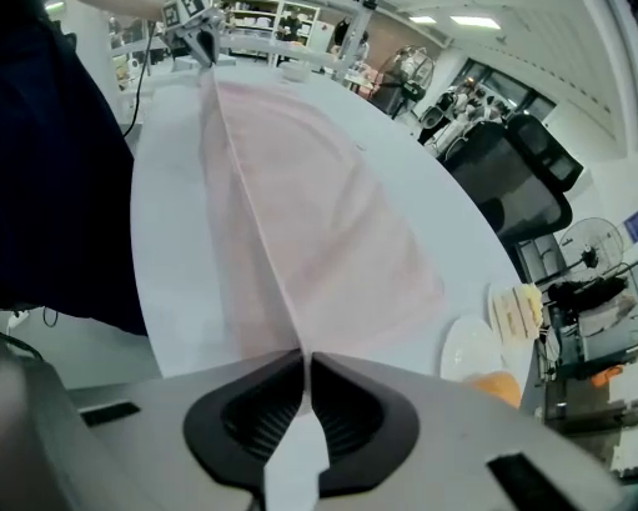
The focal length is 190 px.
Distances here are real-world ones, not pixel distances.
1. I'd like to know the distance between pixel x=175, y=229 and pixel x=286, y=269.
Roughly 0.124 metres in a straight line.
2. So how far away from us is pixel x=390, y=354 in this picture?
0.170 metres, roughly.
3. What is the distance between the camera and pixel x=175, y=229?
Around 0.162 metres.
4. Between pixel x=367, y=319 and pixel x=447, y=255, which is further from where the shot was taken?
I'd go with pixel x=447, y=255.
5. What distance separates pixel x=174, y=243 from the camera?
The depth is 0.155 metres.
